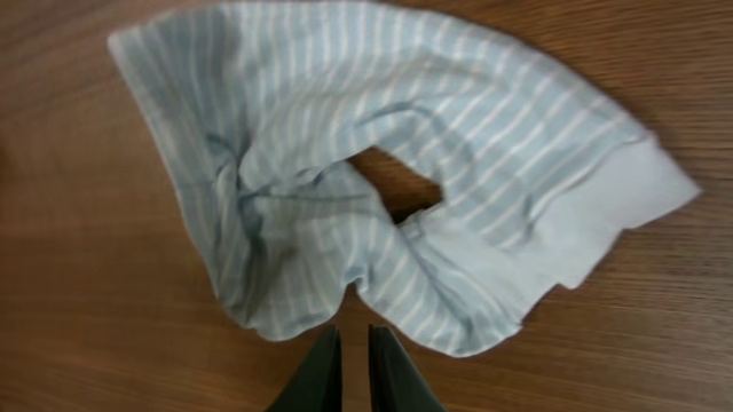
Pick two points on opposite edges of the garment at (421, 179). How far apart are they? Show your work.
True size ≈ 24.3 cm
Endpoints: (161, 156), (682, 204)
Size in the image = √((682 − 161)² + (204 − 156)²) = 523 px
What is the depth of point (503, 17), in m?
0.159
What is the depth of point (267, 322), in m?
0.194
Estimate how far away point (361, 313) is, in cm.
23.3
